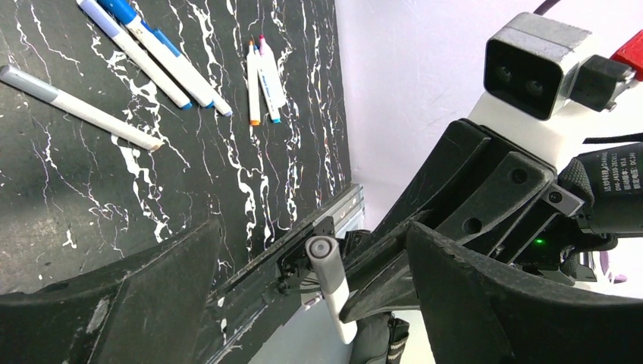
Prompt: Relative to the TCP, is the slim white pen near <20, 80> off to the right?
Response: No

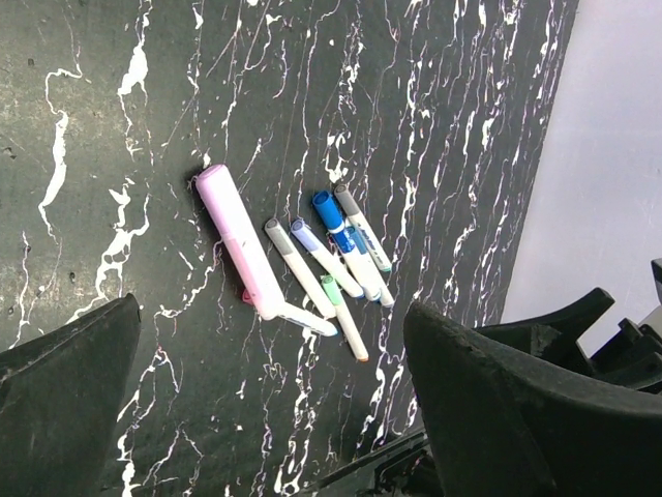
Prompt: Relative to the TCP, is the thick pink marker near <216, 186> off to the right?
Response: No

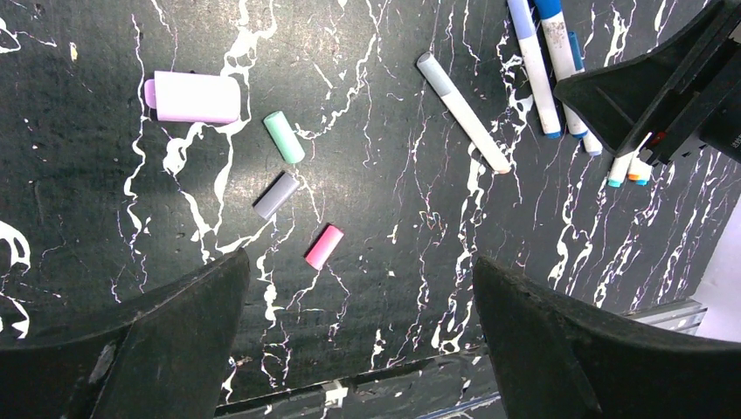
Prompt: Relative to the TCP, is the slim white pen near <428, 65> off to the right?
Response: Yes

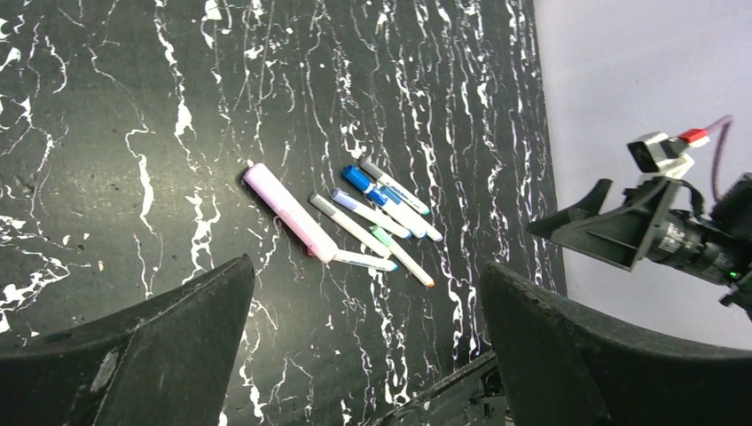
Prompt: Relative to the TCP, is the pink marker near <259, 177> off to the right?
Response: No

